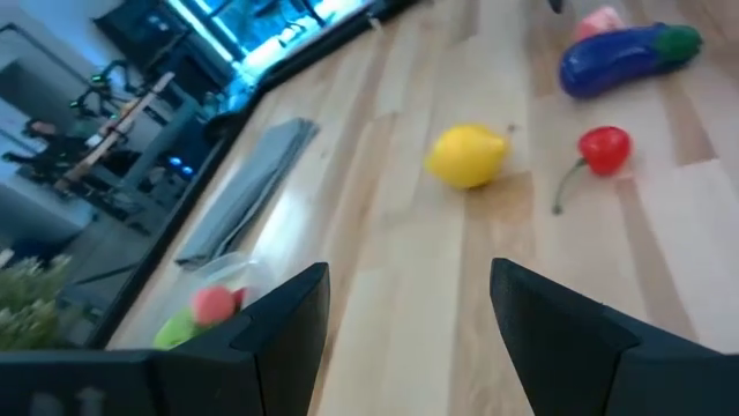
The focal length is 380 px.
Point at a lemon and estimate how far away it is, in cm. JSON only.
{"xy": [467, 156], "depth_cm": 25.0}
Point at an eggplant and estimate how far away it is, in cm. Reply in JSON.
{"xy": [628, 60], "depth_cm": 23.2}
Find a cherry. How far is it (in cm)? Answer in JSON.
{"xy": [602, 147], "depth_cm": 20.7}
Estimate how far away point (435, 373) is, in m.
0.205
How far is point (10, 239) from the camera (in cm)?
306.6
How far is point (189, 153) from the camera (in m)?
3.252
